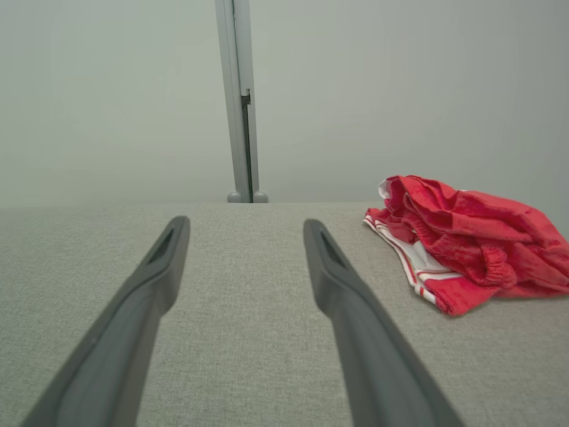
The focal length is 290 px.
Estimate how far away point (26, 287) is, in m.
0.324
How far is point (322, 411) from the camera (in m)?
0.198
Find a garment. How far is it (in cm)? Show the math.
Position in the image: (489, 238)
Edges: (471, 308), (499, 197)
Span in the image = √((499 − 471)² + (308 − 197)²) = 114 px
Physical span ≈ 10.6 cm
Depth = focal length × physical span ÷ span in the image = 290 × 10.6 ÷ 114 = 27.0 cm
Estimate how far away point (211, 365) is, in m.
0.231
